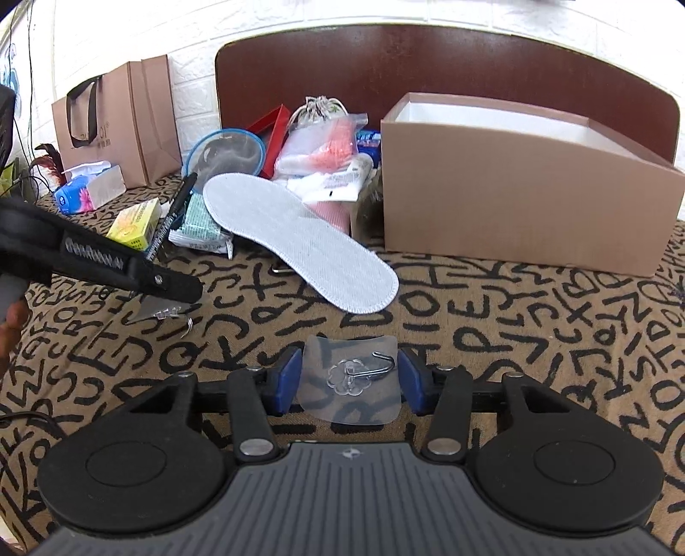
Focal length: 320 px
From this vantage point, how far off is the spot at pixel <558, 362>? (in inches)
6.7
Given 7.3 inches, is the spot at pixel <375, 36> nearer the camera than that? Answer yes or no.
no
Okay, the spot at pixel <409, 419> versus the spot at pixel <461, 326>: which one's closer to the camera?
spot at pixel <409, 419>
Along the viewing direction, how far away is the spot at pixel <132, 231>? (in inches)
11.9
